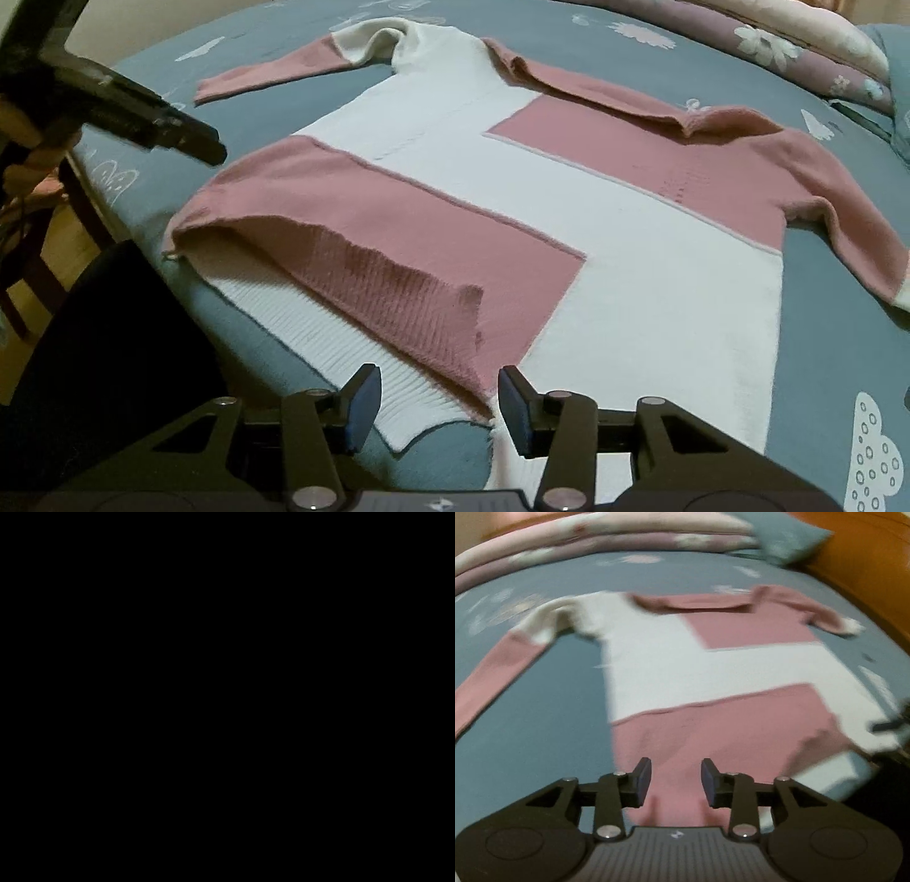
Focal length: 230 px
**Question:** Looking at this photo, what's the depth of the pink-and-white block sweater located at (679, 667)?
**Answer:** Roughly 31.1 centimeters

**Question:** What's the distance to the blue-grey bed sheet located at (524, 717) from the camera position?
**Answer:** Roughly 22.9 centimeters

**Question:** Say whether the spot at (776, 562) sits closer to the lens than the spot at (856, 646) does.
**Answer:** No

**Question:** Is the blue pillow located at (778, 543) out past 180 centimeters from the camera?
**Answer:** No

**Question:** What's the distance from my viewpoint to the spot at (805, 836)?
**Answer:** Roughly 5.1 centimeters

